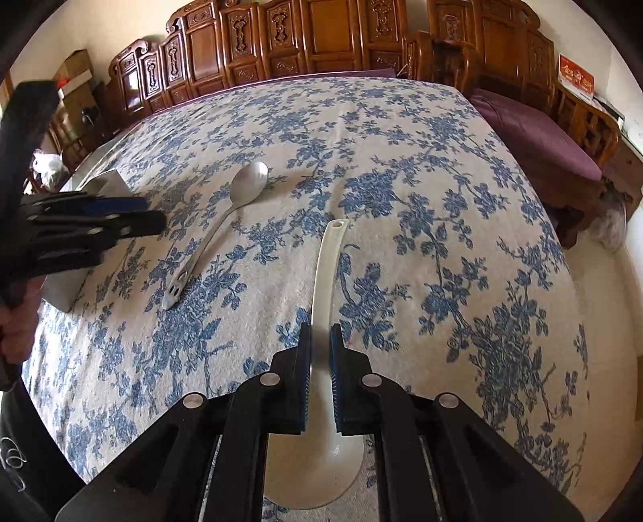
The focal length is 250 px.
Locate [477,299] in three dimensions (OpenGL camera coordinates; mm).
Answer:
(109, -20, -145)

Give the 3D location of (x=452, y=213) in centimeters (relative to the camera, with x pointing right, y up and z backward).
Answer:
(11.4, 4.9, -18.8)

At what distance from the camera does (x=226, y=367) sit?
5.60 inches

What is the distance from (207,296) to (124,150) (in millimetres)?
620

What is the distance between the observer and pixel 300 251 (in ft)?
0.60

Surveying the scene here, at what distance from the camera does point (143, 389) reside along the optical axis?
135 mm

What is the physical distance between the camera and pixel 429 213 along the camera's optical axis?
19.1 centimetres

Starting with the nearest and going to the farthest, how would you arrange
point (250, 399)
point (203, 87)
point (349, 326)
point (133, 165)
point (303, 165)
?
point (250, 399) < point (349, 326) < point (303, 165) < point (133, 165) < point (203, 87)

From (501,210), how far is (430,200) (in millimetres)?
77

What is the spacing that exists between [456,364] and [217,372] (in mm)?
149

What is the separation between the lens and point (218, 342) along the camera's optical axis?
0.15 meters

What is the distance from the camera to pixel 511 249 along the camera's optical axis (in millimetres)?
162

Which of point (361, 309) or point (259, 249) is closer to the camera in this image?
point (361, 309)

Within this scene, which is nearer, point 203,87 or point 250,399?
point 250,399

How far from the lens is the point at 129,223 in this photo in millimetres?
125

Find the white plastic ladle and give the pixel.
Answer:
[326, 281]

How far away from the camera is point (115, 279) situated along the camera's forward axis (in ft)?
0.65

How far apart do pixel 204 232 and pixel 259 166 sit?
0.288 ft
